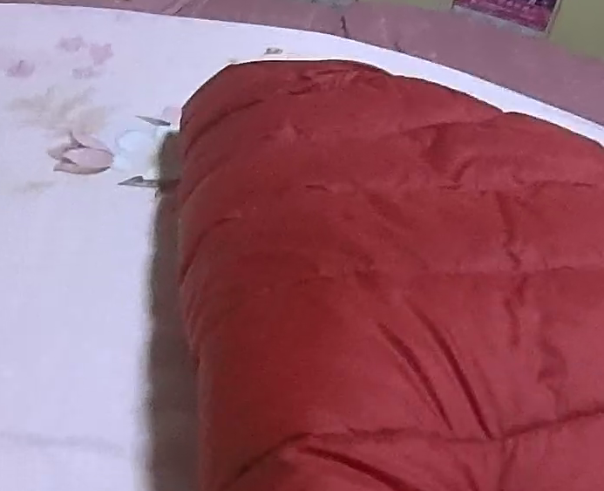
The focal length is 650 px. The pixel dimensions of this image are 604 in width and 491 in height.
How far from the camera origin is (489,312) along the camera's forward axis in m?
0.17

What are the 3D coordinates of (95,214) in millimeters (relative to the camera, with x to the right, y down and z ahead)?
(-90, -16, 277)

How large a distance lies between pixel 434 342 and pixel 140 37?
38.3 centimetres

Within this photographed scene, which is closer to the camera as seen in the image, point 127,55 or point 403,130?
point 403,130

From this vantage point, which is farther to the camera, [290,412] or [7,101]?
[7,101]

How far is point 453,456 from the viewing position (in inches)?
5.25

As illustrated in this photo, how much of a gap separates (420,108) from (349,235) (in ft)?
0.30

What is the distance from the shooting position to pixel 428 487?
0.410ft

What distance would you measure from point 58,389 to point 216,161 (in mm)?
102

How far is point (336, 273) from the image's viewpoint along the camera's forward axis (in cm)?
17.6

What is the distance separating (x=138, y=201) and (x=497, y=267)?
0.17m

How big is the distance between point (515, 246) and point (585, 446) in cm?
6.8

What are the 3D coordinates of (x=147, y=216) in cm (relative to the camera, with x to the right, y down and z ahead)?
(-6.8, -1.4, 28.3)

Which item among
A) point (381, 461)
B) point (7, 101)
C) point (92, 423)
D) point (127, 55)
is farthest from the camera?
point (127, 55)

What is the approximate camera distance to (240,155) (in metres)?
0.24

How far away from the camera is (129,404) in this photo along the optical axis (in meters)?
0.20

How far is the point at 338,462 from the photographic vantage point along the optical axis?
12.7 centimetres

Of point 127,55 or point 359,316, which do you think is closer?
point 359,316

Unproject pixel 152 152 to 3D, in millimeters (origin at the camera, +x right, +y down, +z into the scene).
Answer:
(-77, -50, 331)

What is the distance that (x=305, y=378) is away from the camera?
0.14 m

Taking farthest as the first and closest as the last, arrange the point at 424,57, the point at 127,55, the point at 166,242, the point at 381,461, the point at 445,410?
the point at 424,57 > the point at 127,55 > the point at 166,242 > the point at 445,410 > the point at 381,461

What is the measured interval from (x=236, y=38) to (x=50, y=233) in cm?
28.3

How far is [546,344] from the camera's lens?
0.549 feet
